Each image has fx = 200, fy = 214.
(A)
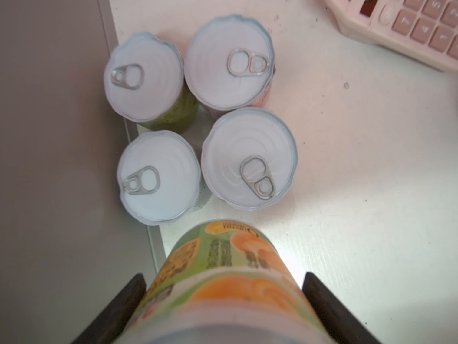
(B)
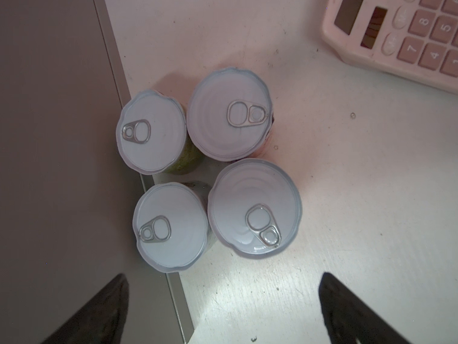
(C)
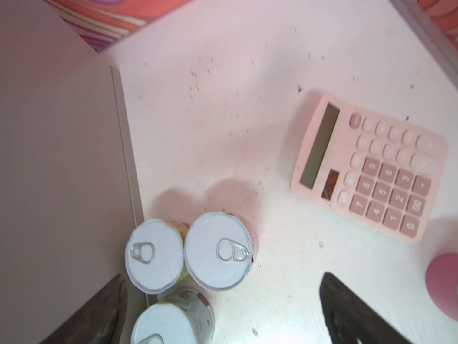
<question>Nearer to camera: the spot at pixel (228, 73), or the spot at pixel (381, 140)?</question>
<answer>the spot at pixel (381, 140)</answer>
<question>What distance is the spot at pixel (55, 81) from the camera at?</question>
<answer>roughly 9.4 in</answer>
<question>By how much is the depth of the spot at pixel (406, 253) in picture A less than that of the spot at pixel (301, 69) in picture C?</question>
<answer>4.2 in</answer>
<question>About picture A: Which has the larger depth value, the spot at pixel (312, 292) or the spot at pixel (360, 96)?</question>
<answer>the spot at pixel (360, 96)</answer>
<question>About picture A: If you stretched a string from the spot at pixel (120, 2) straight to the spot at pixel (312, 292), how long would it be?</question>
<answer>roughly 13.5 in</answer>
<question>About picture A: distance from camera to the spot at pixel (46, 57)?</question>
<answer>roughly 5.6 in</answer>
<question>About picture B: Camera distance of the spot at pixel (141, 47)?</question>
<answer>roughly 10.4 in</answer>
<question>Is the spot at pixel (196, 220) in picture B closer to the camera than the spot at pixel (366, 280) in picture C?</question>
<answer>yes</answer>
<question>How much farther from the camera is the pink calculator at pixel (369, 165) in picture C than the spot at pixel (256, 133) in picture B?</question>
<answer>2.7 in</answer>
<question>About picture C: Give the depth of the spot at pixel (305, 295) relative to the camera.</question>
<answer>roughly 9.6 in</answer>
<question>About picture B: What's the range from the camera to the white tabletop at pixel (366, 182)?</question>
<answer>roughly 7.9 in</answer>
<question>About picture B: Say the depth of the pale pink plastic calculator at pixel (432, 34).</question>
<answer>roughly 6.8 in</answer>
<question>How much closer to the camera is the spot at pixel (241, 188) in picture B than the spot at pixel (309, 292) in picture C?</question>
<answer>3.0 in</answer>
